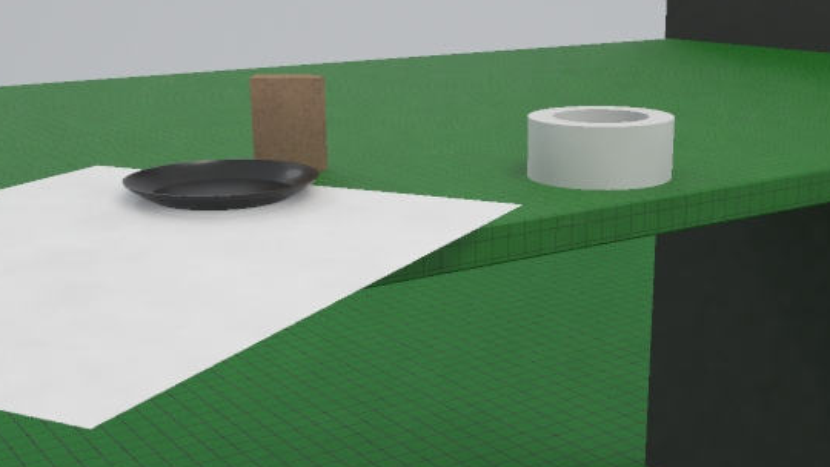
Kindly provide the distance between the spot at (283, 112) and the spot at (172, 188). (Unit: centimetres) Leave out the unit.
11.9
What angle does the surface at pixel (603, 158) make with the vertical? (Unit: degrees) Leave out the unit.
0
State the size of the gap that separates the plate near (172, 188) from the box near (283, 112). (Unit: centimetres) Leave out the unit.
2.7
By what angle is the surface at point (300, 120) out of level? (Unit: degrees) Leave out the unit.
90
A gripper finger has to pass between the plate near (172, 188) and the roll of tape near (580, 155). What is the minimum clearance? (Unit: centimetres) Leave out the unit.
16.9
